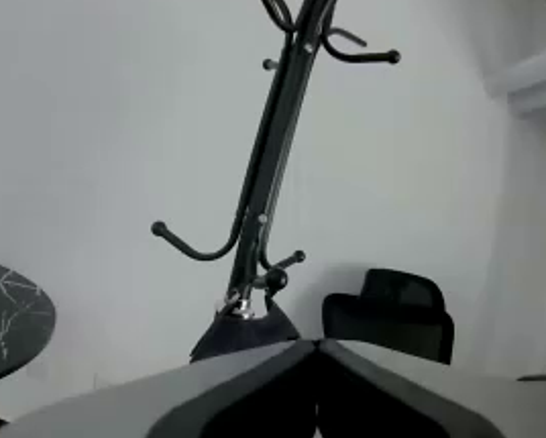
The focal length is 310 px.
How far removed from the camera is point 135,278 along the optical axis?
0.998 m

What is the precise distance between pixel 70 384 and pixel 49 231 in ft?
1.778

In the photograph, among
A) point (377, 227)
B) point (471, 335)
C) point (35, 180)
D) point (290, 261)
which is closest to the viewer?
point (290, 261)

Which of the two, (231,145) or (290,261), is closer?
(290,261)

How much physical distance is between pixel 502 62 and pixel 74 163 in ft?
6.759

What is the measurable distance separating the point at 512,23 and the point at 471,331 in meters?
1.792

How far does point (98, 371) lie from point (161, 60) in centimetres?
110.5

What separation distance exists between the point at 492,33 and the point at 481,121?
1.851 feet

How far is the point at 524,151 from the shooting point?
1.333m

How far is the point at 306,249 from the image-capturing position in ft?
3.627

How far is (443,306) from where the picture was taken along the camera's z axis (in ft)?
3.330

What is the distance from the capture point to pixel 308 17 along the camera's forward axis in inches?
15.19

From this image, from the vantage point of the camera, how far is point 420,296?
3.366ft

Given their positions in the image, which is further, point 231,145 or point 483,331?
point 483,331

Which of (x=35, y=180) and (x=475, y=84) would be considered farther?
(x=475, y=84)

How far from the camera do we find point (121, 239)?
3.228ft

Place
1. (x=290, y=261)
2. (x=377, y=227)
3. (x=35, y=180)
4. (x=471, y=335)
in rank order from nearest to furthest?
(x=290, y=261) → (x=35, y=180) → (x=377, y=227) → (x=471, y=335)

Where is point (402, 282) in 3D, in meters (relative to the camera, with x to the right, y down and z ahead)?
(0.455, 0.232, 1.029)

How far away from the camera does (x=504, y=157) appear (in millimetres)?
1305

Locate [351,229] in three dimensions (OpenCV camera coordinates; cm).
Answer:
(29.5, 4.1, 113.8)

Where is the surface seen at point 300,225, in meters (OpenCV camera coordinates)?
(0.097, 0.023, 1.098)

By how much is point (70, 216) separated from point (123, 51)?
588 millimetres

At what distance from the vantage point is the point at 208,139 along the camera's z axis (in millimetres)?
1025
